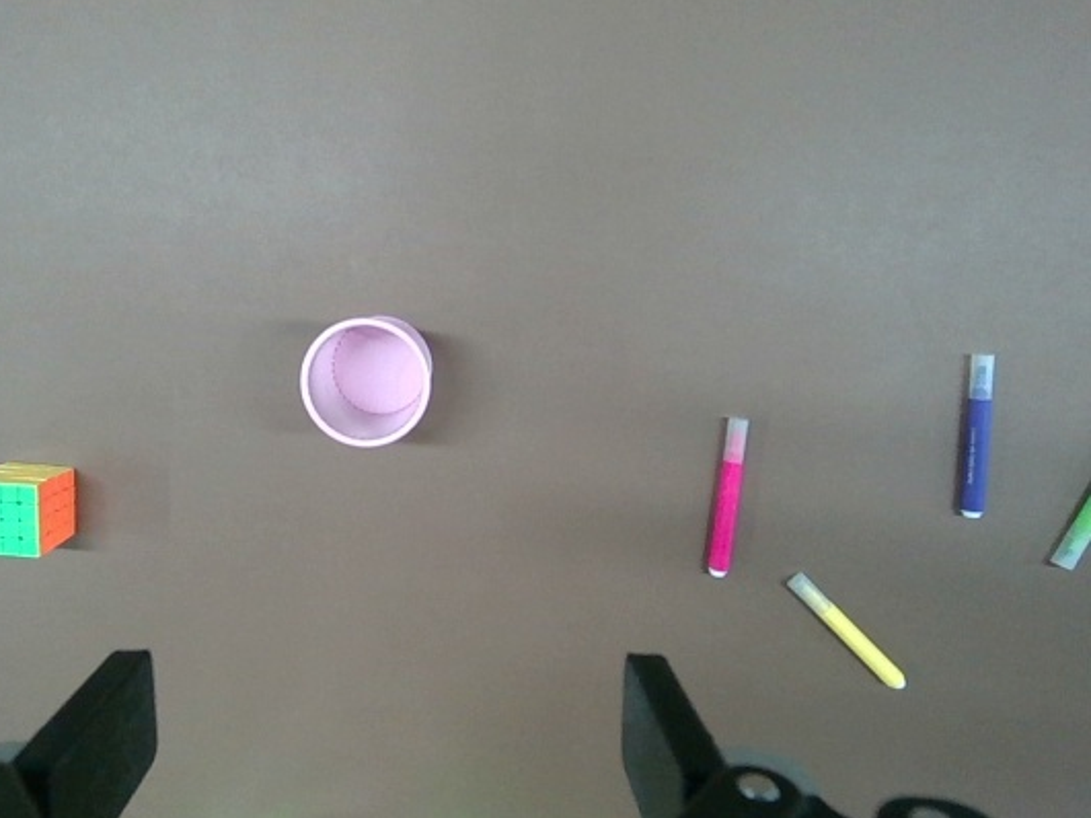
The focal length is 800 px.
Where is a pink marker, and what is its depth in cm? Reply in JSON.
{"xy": [736, 426], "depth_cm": 63.9}
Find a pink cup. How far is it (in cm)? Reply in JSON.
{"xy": [366, 373], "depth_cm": 64.4}
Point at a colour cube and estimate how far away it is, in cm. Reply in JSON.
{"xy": [19, 506], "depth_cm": 61.7}
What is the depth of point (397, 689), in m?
0.692
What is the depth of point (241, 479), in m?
0.668
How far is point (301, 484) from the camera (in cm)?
66.7
